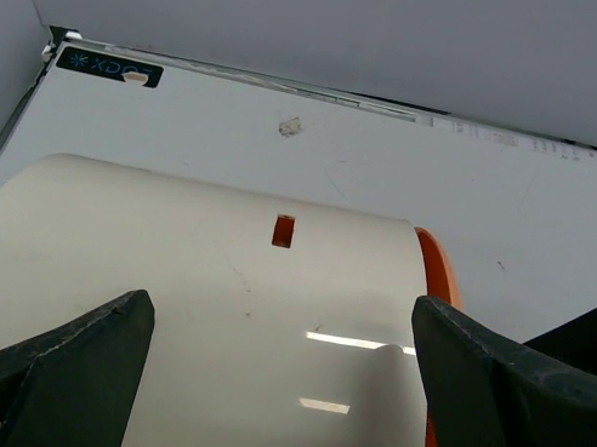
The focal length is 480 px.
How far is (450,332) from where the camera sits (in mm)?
114

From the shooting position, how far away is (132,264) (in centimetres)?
15.9

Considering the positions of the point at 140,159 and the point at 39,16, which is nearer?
the point at 140,159

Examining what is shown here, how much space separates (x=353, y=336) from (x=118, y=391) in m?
0.074

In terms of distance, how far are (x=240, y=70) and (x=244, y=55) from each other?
0.72 inches

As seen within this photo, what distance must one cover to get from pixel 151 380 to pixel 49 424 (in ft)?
0.172

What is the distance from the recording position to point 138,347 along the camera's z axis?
138 millimetres

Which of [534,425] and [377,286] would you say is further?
[377,286]

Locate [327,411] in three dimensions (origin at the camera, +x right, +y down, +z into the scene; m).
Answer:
(0.009, 0.057, 0.142)

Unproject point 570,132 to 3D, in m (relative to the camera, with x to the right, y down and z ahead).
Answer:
(0.347, -0.116, 0.610)

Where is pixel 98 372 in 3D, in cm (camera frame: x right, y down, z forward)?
(-4.7, 3.5, 11.0)

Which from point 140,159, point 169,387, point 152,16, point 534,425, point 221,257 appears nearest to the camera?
point 534,425

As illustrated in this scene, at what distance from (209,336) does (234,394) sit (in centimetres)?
2.0

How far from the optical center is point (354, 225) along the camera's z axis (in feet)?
0.651

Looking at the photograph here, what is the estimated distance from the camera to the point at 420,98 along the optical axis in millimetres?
597

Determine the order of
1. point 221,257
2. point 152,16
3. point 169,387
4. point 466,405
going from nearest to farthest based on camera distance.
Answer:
point 466,405
point 169,387
point 221,257
point 152,16

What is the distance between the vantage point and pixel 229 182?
483mm

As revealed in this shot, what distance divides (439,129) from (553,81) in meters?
0.136

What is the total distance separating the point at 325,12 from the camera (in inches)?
20.33

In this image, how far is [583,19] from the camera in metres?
0.488

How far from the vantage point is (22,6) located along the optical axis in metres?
0.517

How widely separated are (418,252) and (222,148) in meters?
0.349
